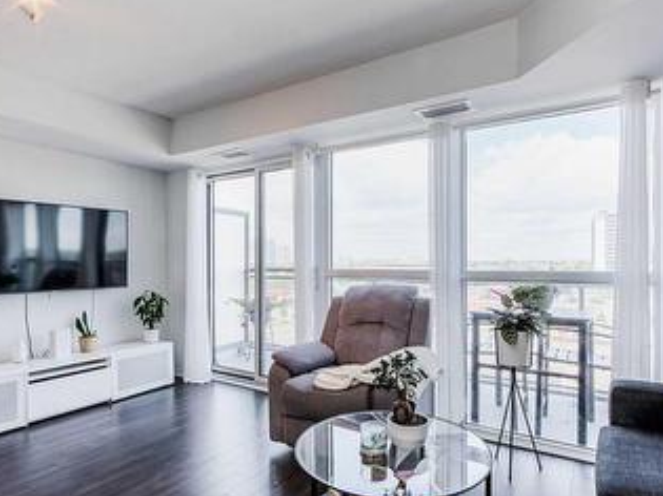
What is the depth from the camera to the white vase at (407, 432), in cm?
188.8
